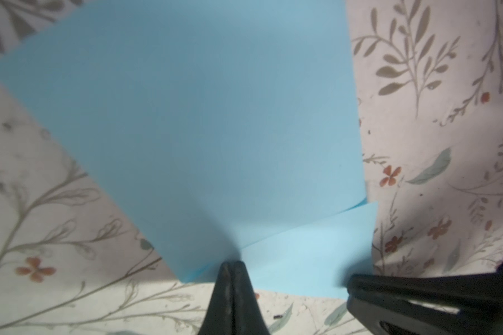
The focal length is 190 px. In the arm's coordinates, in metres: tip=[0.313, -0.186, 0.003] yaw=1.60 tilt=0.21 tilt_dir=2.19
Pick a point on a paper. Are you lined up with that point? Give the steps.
Paper: pixel (197, 100)
Going straight down, the gripper lands at: (231, 268)
Error right in the image ≈ -0.013 m
Error up in the image ≈ 0.077 m
Image right, in the arm's axes = (cos(yaw), sin(yaw)) = (cos(1.60), sin(1.60)) = (-0.029, 1.000)
Image up, in the arm's axes = (-sin(yaw), cos(yaw)) = (-1.000, -0.029)
Move = error right × image right + error up × image up = -0.013 × (-0.029, 1.000) + 0.077 × (-1.000, -0.029) = (-0.077, -0.015) m
Target = tip + move = (0.313, -0.186) + (-0.077, -0.015) = (0.236, -0.201) m
Distance to move = √((-0.077)² + (-0.015)²) = 0.078 m
Lined up (within 0.02 m)? 0.078 ≥ 0.02, so no
